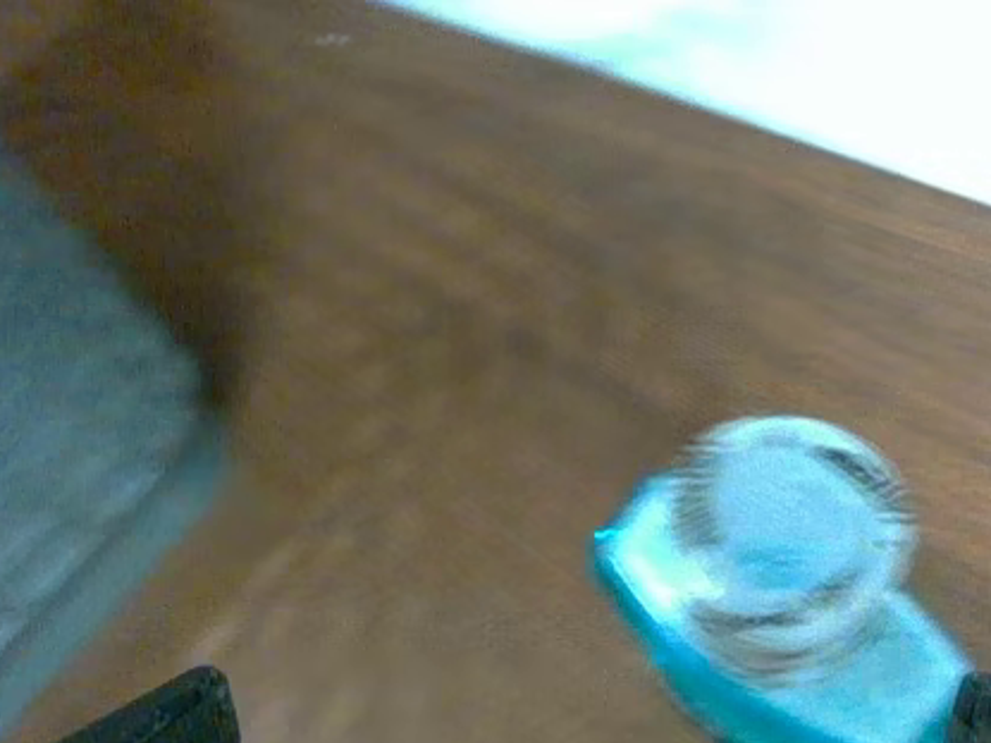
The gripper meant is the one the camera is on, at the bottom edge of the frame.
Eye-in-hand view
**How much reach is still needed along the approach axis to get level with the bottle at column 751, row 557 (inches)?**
0.4 inches

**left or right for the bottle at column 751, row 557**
Right

